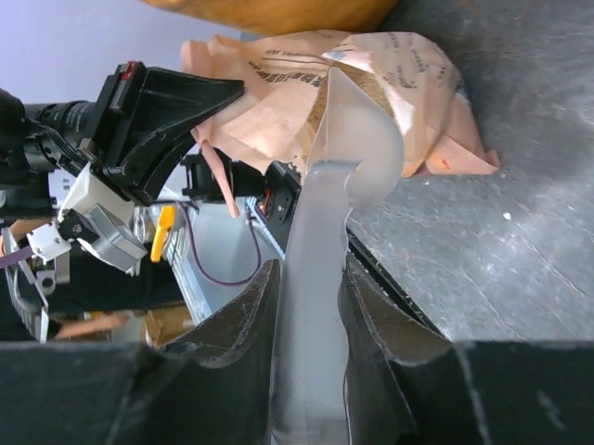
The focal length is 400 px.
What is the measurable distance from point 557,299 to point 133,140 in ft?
1.227

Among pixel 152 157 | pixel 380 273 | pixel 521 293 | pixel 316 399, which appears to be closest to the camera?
pixel 316 399

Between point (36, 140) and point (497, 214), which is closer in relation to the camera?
point (36, 140)

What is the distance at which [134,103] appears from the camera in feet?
1.043

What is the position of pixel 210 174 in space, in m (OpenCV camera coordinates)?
(-0.134, -0.075, 0.631)

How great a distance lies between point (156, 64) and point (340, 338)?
84.3 cm

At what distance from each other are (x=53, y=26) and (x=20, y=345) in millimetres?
853

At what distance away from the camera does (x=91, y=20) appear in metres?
0.726

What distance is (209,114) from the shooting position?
326 millimetres

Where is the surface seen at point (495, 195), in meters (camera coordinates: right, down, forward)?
(0.191, -0.026, 0.374)

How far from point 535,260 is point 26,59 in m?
0.845

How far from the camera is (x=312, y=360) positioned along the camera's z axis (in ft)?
0.398

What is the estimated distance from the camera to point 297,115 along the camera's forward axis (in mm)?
317

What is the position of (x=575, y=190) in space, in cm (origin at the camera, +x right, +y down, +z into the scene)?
(22.9, -2.6, 31.6)

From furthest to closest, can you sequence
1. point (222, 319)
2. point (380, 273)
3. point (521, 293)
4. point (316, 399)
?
point (380, 273), point (521, 293), point (316, 399), point (222, 319)

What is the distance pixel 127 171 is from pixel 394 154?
209 mm

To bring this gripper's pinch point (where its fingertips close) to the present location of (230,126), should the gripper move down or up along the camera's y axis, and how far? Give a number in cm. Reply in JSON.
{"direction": "up", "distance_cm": 9.6}

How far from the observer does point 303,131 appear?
1.043 ft

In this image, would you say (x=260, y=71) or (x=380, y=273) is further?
(x=380, y=273)

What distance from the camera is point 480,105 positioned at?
0.381 metres

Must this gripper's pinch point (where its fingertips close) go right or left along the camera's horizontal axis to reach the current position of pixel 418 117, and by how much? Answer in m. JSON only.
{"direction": "right", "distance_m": 0.095}

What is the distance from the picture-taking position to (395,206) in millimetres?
480

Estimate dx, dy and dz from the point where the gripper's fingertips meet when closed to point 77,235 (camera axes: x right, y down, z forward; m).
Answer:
(-0.158, -0.009, 0.135)

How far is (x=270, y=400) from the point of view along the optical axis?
0.346ft

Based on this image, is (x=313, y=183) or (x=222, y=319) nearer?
(x=222, y=319)

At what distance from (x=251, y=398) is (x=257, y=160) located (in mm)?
266

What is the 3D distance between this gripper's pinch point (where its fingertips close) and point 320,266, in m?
0.008
